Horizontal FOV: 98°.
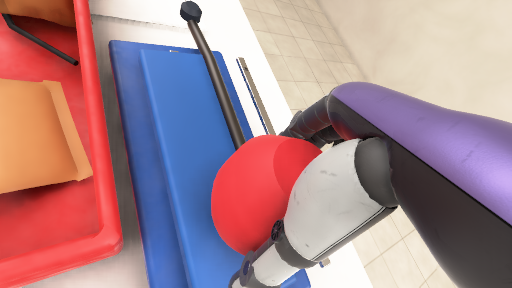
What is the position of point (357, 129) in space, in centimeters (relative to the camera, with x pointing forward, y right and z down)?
(14.1, 6.4, -0.9)

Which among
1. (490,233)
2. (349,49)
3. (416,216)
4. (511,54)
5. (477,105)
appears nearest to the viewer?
(490,233)

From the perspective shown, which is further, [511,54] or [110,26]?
[511,54]

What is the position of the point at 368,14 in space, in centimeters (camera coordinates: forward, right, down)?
(253.3, 128.0, -147.4)

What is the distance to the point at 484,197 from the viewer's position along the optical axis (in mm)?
69

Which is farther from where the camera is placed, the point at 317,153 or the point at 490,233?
the point at 317,153

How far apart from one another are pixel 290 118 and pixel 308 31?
2.37 metres

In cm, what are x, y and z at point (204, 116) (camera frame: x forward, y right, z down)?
(36.5, -8.4, -4.5)

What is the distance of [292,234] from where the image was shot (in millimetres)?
150

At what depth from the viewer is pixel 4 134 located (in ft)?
0.94

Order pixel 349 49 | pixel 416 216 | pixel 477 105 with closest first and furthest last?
1. pixel 416 216
2. pixel 477 105
3. pixel 349 49

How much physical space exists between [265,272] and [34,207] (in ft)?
1.06

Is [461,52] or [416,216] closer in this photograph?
[416,216]

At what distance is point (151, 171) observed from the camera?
31.9 centimetres

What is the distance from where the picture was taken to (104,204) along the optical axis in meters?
0.23

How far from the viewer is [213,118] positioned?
14.61 inches

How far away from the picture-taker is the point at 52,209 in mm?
300

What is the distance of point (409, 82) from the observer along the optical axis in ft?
7.48

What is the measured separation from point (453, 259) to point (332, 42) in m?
3.08

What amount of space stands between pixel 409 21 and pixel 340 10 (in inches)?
34.97

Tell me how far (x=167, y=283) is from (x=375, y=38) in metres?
2.99

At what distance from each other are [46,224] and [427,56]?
281.4 cm

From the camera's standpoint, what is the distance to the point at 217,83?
397 millimetres
